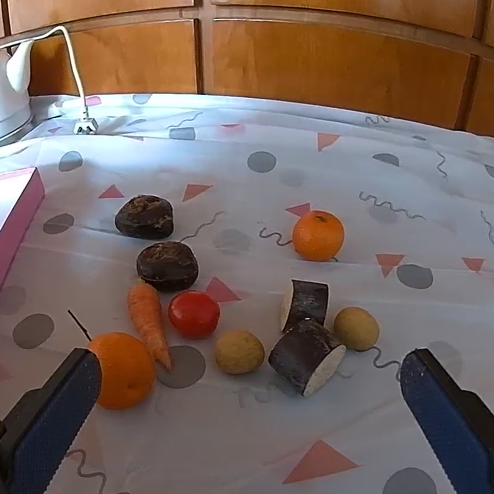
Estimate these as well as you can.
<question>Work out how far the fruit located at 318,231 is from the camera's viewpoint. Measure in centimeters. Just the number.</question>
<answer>25.7</answer>
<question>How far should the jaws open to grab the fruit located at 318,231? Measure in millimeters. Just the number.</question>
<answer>38</answer>
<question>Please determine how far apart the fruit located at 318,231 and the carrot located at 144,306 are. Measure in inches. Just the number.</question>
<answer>5.1</answer>
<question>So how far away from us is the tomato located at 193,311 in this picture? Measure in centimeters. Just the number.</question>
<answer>20.5</answer>
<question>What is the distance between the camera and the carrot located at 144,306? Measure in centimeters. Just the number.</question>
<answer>20.9</answer>
